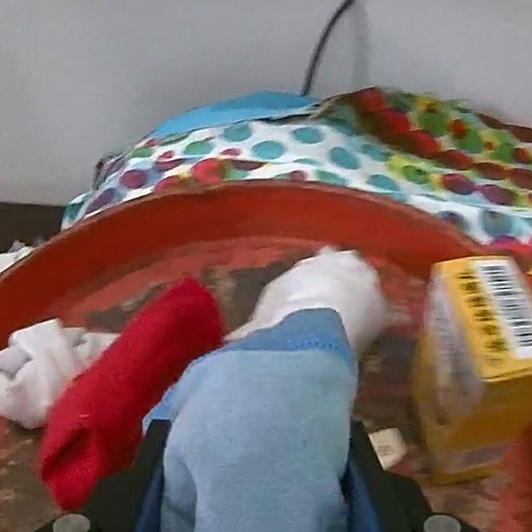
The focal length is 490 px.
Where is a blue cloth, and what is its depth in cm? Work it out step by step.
Position in the image: (260, 414)
Edge pixels: (163, 466), (347, 450)
Apparent size = sqrt((347 - 163)^2 + (466 - 450)^2) = 185 px
Real size ≈ 3.7 cm
Distance from the camera = focal length * real size / apparent size = 490 * 3.7 / 185 = 9.8 cm
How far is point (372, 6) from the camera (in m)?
0.344
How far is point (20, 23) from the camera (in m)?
0.435
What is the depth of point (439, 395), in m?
0.174
